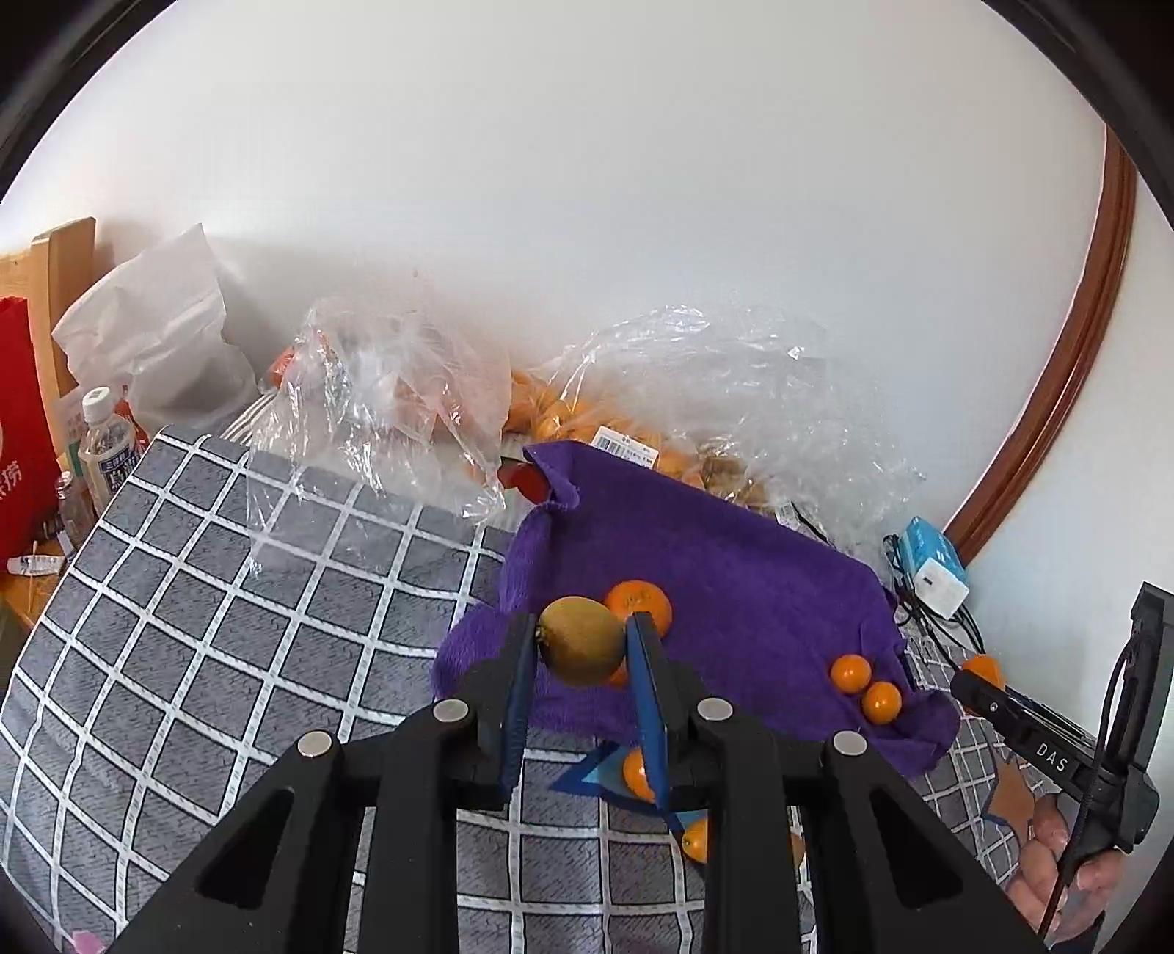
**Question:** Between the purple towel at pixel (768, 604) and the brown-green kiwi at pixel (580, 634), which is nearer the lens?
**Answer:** brown-green kiwi

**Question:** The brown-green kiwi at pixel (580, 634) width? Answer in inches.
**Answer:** 1.0

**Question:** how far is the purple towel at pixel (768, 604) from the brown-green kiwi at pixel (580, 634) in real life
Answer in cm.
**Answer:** 27.6

